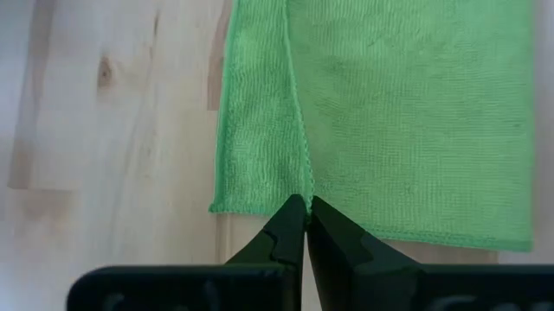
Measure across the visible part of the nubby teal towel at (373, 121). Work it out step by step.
True size ≈ 16.0 cm
Edge pixels: (220, 118), (532, 125)
Size in the image = √((532 - 220)² + (125 - 118)²) = 312 px
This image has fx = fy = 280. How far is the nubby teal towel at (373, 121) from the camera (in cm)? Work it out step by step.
Distance from the camera = focal length × true size / size in the image = 280 × 16.0 / 312 = 14.4 cm
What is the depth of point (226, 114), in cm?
14.9
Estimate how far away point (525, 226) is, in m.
0.134
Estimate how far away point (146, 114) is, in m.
0.154
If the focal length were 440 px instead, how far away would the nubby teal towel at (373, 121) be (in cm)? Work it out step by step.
Distance from the camera = focal length × true size / size in the image = 440 × 16.0 / 312 = 22.6 cm
